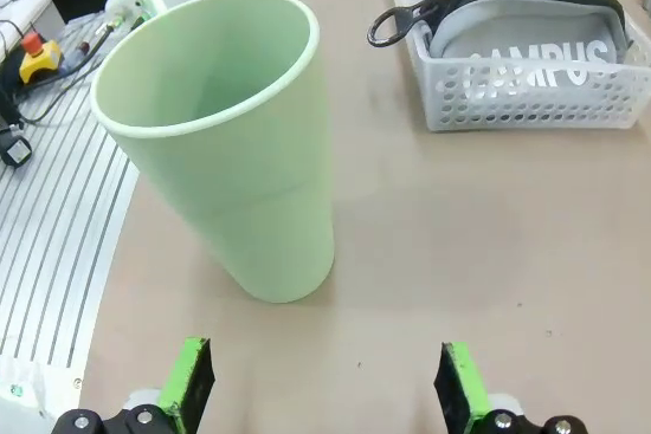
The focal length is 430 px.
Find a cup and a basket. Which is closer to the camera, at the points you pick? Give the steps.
Cup: at (210, 96), depth ≈ 21.2 cm
Basket: at (470, 94), depth ≈ 27.8 cm
Comparison: 21.2 < 27.8
Closer to the camera: cup
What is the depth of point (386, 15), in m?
0.297
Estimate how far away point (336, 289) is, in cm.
25.9
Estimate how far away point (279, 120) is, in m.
0.140
